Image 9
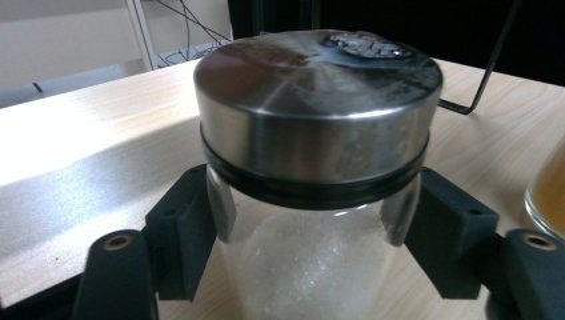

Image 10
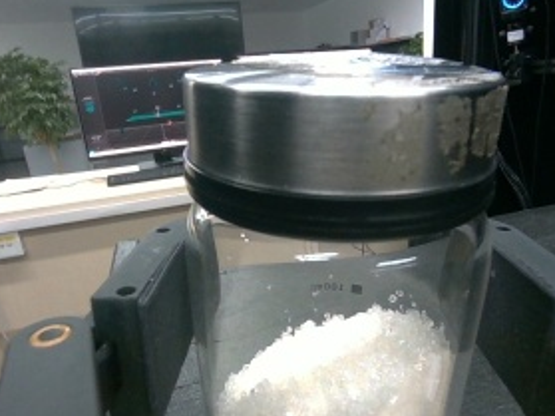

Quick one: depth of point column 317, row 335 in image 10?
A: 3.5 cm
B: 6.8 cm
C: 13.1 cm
B
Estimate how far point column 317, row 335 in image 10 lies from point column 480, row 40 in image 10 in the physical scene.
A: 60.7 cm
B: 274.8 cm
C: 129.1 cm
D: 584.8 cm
C
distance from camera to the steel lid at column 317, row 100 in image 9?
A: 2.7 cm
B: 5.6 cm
B
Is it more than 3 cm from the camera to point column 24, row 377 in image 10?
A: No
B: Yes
B
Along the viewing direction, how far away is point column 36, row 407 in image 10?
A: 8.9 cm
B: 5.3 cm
B
